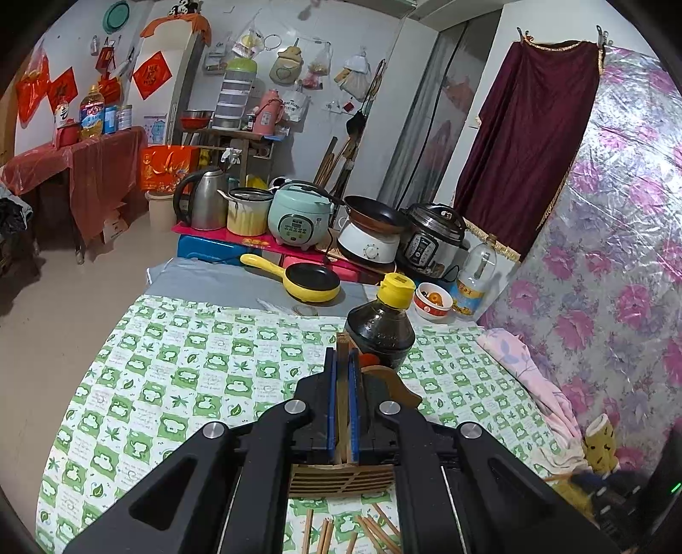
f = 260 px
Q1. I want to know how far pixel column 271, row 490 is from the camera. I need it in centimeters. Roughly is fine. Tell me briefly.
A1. Roughly 5 centimeters from the viewpoint.

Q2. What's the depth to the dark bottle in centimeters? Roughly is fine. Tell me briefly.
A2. 24 centimeters.

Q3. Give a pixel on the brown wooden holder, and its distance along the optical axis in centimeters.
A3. column 341, row 480, 23 centimeters

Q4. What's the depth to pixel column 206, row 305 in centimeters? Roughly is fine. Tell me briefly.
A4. 53 centimeters from the camera.

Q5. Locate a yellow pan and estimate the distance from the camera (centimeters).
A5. column 307, row 281, 67 centimeters

